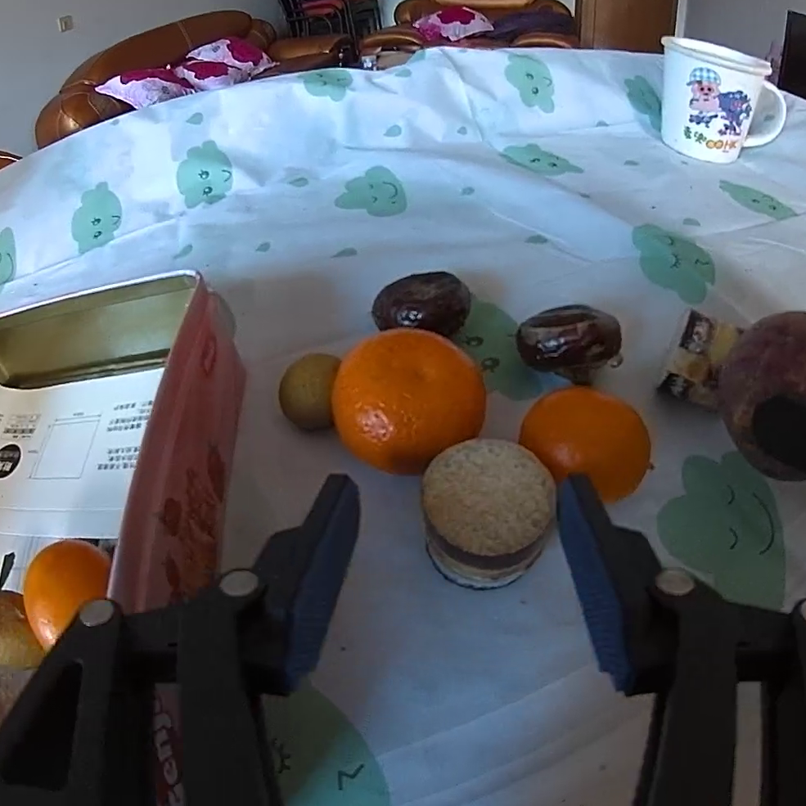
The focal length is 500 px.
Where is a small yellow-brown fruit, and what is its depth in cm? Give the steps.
Pixel: (308, 389)
Edges: (303, 431), (312, 353)
Apparent size = √((312 - 303)² + (431 - 353)²) = 79 px
Physical size ≈ 2.7 cm
Depth = focal length × physical size / apparent size = 500 × 2.7 / 79 = 17.1 cm
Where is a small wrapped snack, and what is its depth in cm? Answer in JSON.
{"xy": [692, 358], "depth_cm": 16.0}
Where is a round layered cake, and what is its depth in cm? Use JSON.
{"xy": [487, 512], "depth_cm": 11.7}
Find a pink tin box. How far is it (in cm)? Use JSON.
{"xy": [180, 456], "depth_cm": 12.4}
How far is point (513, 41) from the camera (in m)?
2.875
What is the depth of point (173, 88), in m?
1.835
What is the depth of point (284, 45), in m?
2.851
